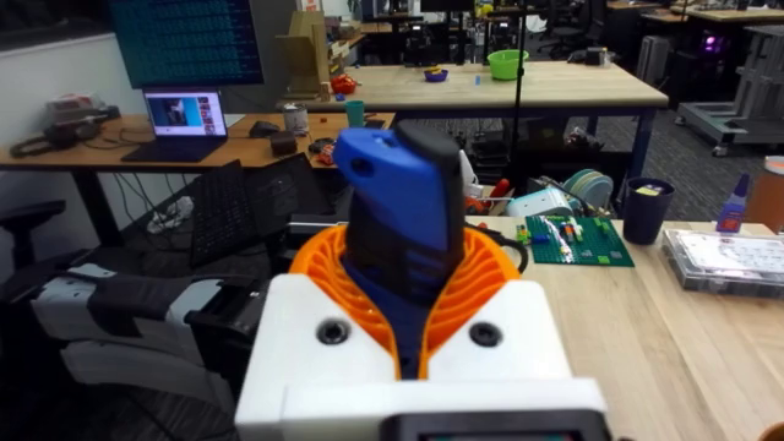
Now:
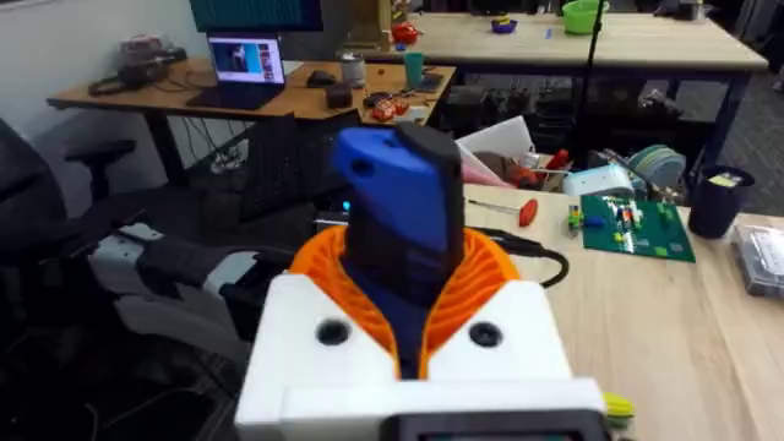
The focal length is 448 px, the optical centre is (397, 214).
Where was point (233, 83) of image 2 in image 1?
[172, 137]
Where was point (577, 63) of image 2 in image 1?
[506, 104]
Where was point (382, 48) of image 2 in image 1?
[323, 98]
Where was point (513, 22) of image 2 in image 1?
[444, 71]
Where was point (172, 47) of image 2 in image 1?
[103, 105]
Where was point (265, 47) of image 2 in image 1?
[205, 100]
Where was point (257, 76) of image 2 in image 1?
[198, 129]
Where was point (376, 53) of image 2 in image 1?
[317, 103]
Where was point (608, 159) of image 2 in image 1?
[545, 184]
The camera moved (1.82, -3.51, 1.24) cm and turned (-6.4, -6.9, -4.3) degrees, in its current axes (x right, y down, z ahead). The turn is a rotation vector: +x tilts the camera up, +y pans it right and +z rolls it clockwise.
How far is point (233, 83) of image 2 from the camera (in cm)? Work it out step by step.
Same point in image 1: (172, 137)
Lens distortion: small
With the camera's turn undone = (172, 137) rotated by (6.4, 6.9, 4.3) degrees = (239, 75)
Parallax in y = 75 - 83 = -8 px, too small to triangulate
Depth by eye ≈ 186.7 cm
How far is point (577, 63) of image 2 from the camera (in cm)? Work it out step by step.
Same point in image 1: (506, 104)
Lens distortion: small
With the camera's turn undone = (506, 104) rotated by (6.4, 6.9, 4.3) degrees = (581, 55)
Parallax in y = 55 - 63 = -8 px, too small to triangulate
Depth by eye ≈ 195.5 cm
